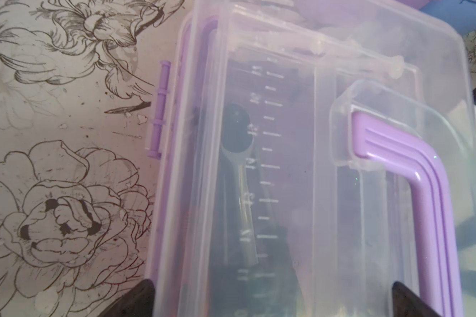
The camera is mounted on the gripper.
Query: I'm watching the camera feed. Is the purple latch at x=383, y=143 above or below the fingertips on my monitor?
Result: above
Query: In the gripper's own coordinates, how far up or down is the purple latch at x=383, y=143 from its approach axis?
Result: up: 1.7in
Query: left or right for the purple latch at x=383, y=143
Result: right
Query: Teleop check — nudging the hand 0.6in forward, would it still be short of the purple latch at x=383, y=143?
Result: yes
